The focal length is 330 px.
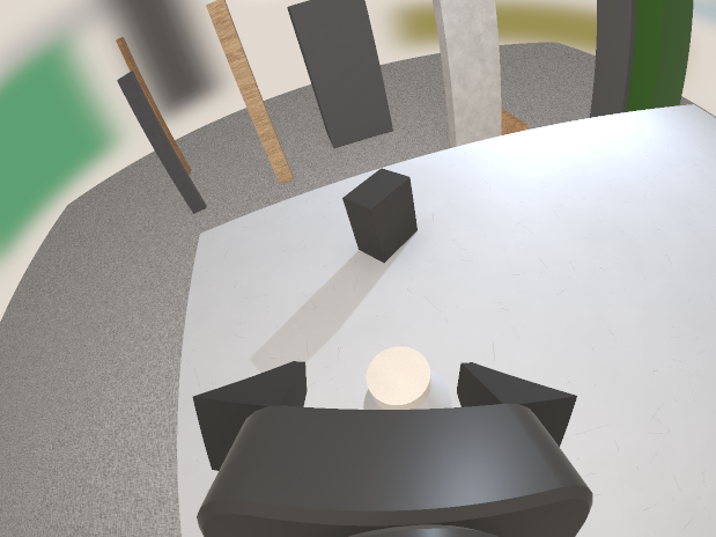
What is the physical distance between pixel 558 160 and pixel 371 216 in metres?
0.358

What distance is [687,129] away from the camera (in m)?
0.459

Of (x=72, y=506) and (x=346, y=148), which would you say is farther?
(x=346, y=148)

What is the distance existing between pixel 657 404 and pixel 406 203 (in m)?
0.345

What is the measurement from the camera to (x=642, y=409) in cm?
20.3

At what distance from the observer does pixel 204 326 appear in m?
0.390

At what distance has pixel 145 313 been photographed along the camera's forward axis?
1.755 meters

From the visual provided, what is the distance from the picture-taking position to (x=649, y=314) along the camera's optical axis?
0.844 ft

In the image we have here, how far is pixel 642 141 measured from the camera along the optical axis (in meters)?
0.453

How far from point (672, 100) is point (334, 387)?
97.12 inches

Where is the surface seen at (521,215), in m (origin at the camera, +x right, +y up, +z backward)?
(0.213, 0.069, -0.395)

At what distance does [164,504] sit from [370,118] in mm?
2723

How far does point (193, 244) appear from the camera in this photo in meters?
2.096

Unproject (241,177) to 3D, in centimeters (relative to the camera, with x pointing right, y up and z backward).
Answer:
(-97.4, 75.8, -258.7)

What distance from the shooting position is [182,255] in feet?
6.729

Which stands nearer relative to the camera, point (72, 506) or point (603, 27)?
point (72, 506)

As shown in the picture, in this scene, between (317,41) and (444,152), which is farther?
(317,41)
